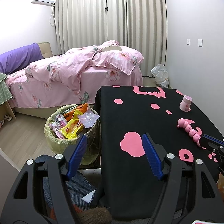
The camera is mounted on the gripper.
Who's closer to the camera, pixel 161,99 or the trash bin at 70,131?
the trash bin at 70,131
Depth difference? pixel 130,78 vs. the counter at 149,120.
28.6 cm
How far into the scene is pixel 64,35, counting from the camera?
198.5 cm
nearer the camera? pixel 153,136 or pixel 36,63
pixel 153,136
Estimate the distance between the camera and pixel 138,137.
30.3 cm
Compute the depth of pixel 52,93 in camera coordinates.
84.3 cm
distance from the counter at 149,120 to pixel 52,93?
85.5 cm
